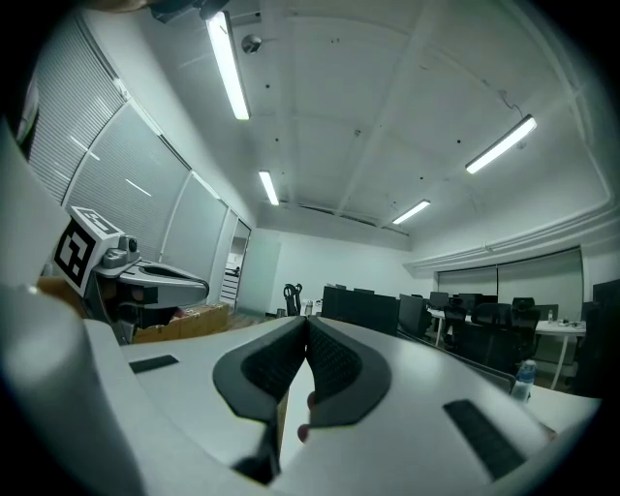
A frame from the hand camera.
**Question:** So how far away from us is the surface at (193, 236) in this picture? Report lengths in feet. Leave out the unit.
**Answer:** 6

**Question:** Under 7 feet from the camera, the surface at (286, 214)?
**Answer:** No

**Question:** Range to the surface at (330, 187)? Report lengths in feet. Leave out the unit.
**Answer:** 12

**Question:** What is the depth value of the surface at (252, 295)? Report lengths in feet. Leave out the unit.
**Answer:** 13

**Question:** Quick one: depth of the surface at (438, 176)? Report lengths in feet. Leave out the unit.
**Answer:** 7

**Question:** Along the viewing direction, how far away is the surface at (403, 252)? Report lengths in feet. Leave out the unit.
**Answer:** 14

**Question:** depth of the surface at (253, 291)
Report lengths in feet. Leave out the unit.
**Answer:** 13

